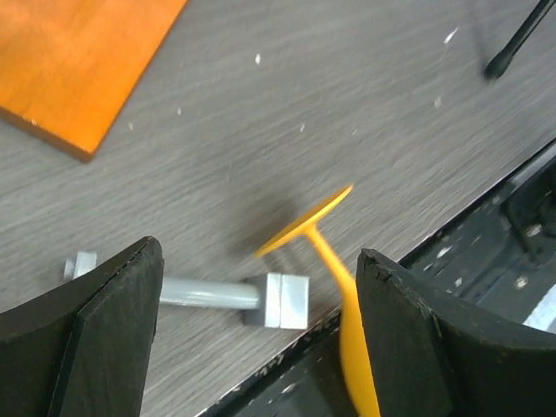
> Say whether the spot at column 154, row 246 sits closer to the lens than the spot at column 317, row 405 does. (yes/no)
Yes
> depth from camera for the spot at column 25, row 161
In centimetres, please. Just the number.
24.1
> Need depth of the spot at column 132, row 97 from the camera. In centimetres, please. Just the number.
27.7
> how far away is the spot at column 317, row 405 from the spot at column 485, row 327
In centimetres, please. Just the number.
23.5
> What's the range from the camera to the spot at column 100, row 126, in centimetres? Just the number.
24.5
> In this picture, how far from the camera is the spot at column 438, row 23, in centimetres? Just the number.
44.2
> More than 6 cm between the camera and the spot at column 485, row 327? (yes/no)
Yes
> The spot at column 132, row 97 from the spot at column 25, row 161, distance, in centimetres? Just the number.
7.6
